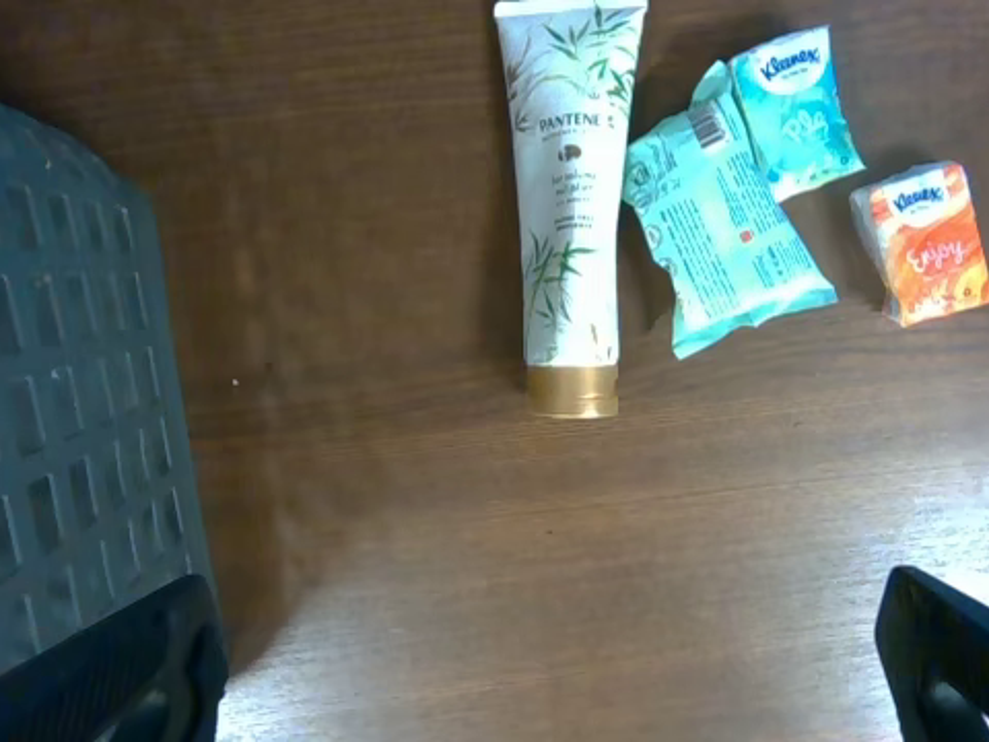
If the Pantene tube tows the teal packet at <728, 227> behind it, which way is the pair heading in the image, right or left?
Left
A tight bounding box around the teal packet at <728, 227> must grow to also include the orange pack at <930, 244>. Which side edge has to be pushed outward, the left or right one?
Right
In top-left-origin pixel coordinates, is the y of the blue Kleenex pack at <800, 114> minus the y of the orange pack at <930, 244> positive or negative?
Negative
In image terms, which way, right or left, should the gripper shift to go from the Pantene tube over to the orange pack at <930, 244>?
Right
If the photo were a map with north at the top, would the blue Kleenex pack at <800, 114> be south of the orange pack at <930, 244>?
No
